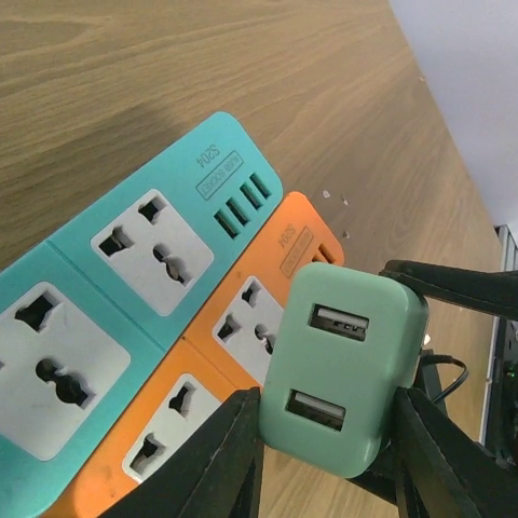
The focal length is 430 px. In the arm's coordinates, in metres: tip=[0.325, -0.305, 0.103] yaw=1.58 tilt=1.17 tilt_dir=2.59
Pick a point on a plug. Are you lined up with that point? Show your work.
Plug: pixel (352, 329)
Spot straight below the gripper: (326, 415)
Gap right in the picture ≈ -0.009 m (measured in the arm's xy plane; from this camera angle, the point appears right of the landing spot)
Gap up in the picture ≈ 0.015 m
Picture right, in the arm's axes = (cos(yaw), sin(yaw)) = (cos(1.58), sin(1.58)) = (-0.009, 1.000)
Picture up, in the arm's axes = (-sin(yaw), cos(yaw)) = (-1.000, -0.009)
Move = gap right × picture right + gap up × picture up = -0.009 × (-0.009, 1.000) + 0.015 × (-1.000, -0.009) = (-0.015, -0.009) m
Target = tip + move = (0.325, -0.305) + (-0.015, -0.009) = (0.310, -0.314) m
Distance to move = √((-0.015)² + (-0.009)²) = 0.017 m
Lined up (within 0.02 m)? 0.017 < 0.02, so yes
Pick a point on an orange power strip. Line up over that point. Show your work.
Orange power strip: pixel (295, 237)
Spot straight below the gripper: (326, 415)
Gap right in the picture ≈ 0.050 m (measured in the arm's xy plane; from this camera angle, the point appears left of the landing spot)
Gap up in the picture ≈ 0.088 m
Picture right, in the arm's axes = (cos(yaw), sin(yaw)) = (cos(1.58), sin(1.58)) = (-0.009, 1.000)
Picture up, in the arm's axes = (-sin(yaw), cos(yaw)) = (-1.000, -0.009)
Move = gap right × picture right + gap up × picture up = 0.050 × (-0.009, 1.000) + 0.088 × (-1.000, -0.009) = (-0.088, 0.049) m
Target = tip + move = (0.325, -0.305) + (-0.088, 0.049) = (0.237, -0.256) m
Distance to move = √((-0.088)² + 0.049²) = 0.101 m
Already lined up (within 0.02 m)? 0.101 ≥ 0.02, so no
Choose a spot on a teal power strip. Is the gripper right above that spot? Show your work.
Teal power strip: pixel (81, 318)
Spot straight below the gripper: (326, 415)
Gap right in the picture ≈ -0.034 m
Gap up in the picture ≈ 0.027 m
Picture right, in the arm's axes = (cos(yaw), sin(yaw)) = (cos(1.58), sin(1.58)) = (-0.009, 1.000)
Picture up, in the arm's axes = (-sin(yaw), cos(yaw)) = (-1.000, -0.009)
Move = gap right × picture right + gap up × picture up = -0.034 × (-0.009, 1.000) + 0.027 × (-1.000, -0.009) = (-0.027, -0.034) m
Target = tip + move = (0.325, -0.305) + (-0.027, -0.034) = (0.298, -0.339) m
Distance to move = √((-0.027)² + (-0.034)²) = 0.043 m
Lined up (within 0.02 m)? 0.043 ≥ 0.02, so no
